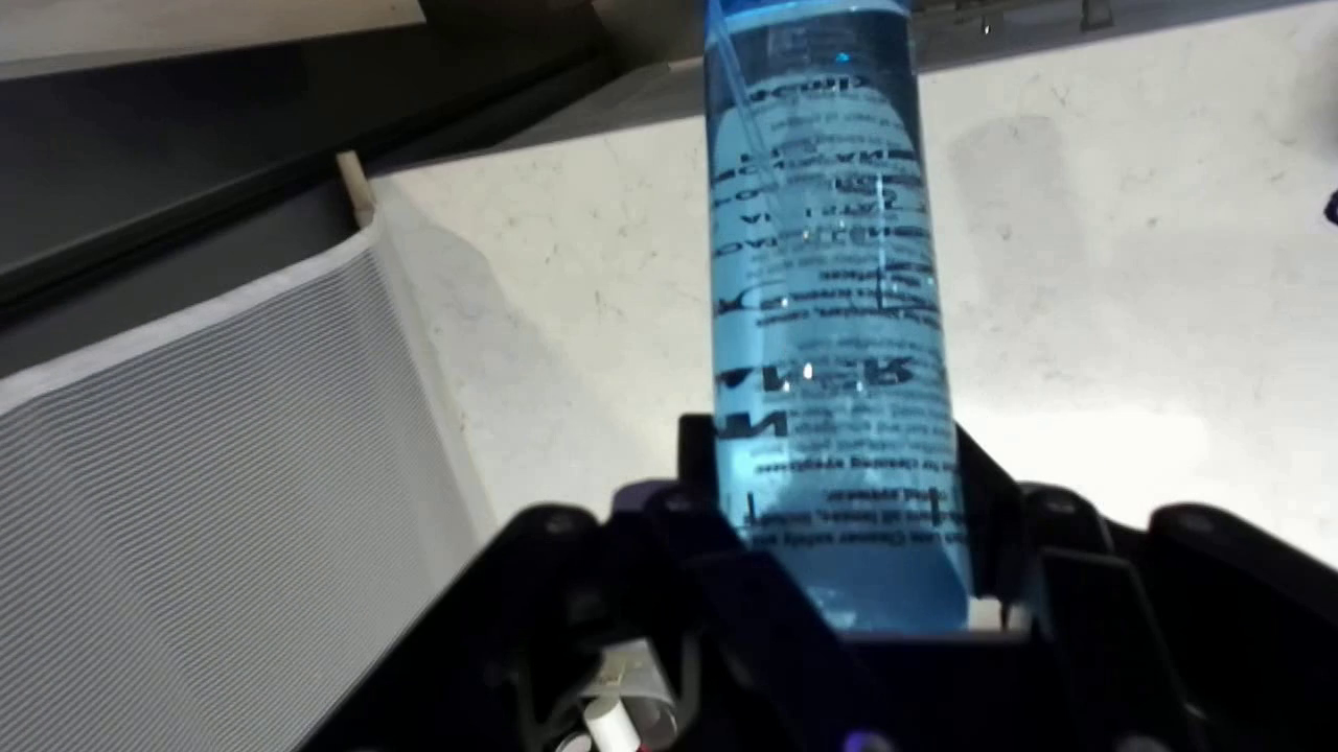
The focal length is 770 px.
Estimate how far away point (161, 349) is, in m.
0.31
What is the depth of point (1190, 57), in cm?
38.9
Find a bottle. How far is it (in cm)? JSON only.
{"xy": [833, 408], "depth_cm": 13.6}
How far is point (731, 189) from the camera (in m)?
0.15
